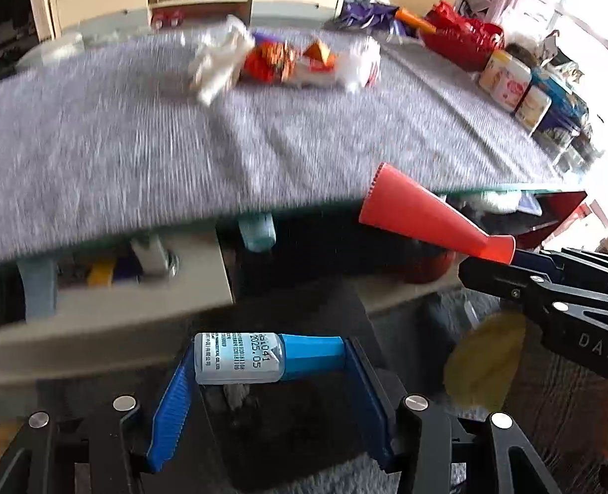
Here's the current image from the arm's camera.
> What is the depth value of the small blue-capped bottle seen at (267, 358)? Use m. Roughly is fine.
0.10 m.
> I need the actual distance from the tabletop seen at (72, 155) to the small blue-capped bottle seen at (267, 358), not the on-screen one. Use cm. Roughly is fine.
22 cm.
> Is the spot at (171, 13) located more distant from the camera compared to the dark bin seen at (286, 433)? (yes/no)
Yes.
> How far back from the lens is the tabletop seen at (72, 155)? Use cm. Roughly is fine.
18 cm.
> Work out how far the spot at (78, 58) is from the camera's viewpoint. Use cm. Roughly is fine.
29 cm.
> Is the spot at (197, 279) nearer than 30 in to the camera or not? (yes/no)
Yes.
